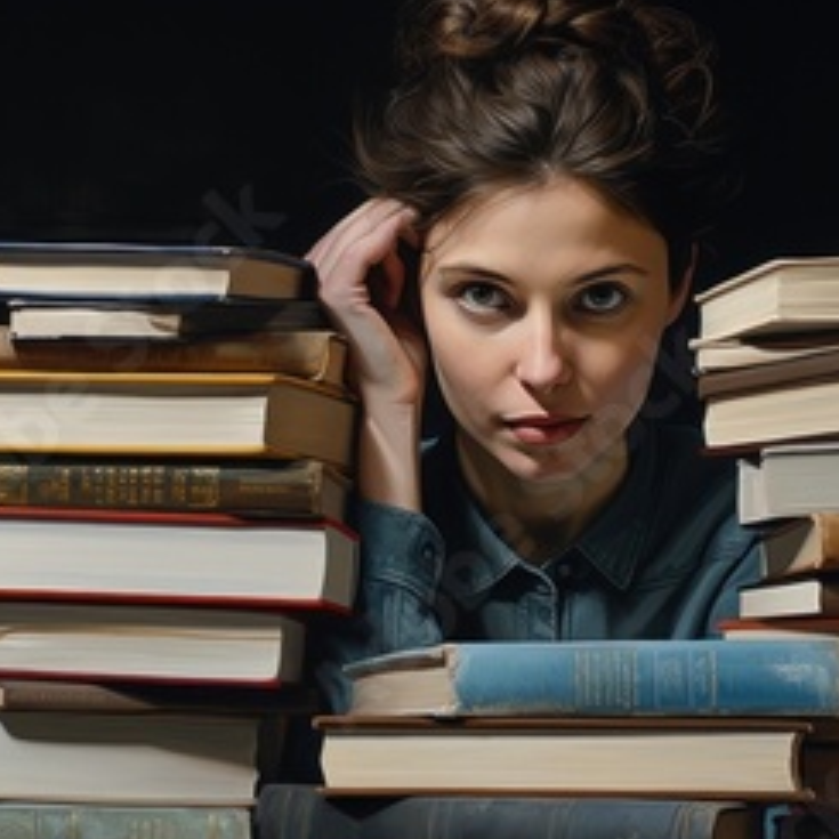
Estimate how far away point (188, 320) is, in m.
2.16
